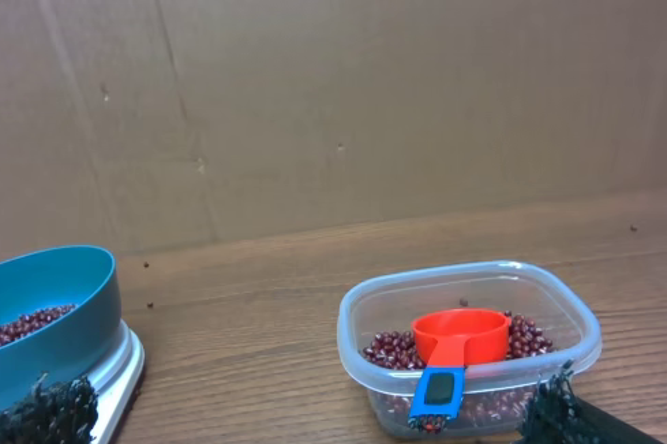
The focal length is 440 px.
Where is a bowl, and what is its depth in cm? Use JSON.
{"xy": [504, 285], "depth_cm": 33.7}
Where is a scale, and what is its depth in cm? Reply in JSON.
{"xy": [116, 372], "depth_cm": 36.0}
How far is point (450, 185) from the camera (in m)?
0.602
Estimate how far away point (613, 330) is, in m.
0.358
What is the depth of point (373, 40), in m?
0.527
